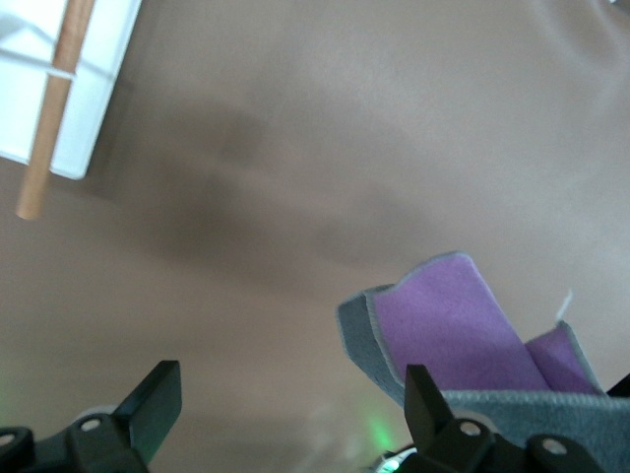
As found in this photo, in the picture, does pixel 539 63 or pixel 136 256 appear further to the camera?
pixel 539 63

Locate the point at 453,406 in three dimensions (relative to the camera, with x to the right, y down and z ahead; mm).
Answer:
(68, 84, 191)

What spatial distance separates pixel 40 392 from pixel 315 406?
46.1 cm

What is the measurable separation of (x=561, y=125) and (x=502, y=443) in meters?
0.602

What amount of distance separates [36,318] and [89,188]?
0.622ft

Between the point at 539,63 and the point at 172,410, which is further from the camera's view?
the point at 539,63

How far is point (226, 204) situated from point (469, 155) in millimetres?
343

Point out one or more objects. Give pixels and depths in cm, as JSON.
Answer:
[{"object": "rack rod", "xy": [48, 117], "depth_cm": 26.4}, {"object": "towel", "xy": [458, 325], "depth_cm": 24.4}, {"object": "white tray", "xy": [94, 80], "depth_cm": 34.3}]

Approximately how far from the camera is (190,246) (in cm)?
47.5

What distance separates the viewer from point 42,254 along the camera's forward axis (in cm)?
42.0

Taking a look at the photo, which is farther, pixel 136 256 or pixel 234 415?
pixel 234 415

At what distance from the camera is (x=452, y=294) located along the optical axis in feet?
0.848

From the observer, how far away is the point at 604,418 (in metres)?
0.171

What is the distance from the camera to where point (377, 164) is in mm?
499

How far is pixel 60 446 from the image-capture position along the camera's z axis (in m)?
0.102

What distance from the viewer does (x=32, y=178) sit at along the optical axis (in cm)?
28.5

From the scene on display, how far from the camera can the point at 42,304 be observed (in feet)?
1.481

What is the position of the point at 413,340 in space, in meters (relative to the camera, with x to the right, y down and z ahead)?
(0.062, 0.064, 0.245)
